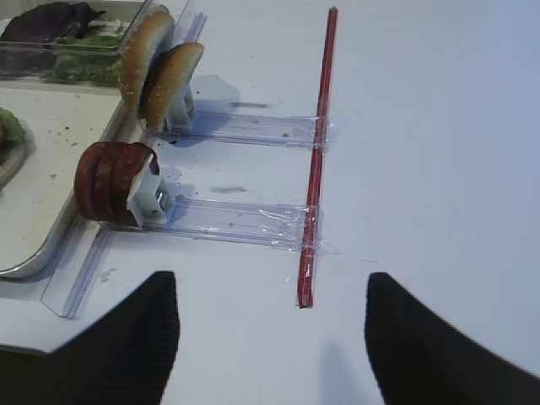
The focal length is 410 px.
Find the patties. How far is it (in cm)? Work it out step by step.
Position in the image: (105, 180)
Opposite edges: (116, 142), (116, 219)
Size in pixels = 219 - 142 = 77 px
True size ≈ 5.9 cm
Depth = focal length · true size / size in pixels = 410 · 5.9 / 77 = 31.4 cm
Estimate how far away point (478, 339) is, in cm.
27.9
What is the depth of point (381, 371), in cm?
10.5
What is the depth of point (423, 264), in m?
0.313
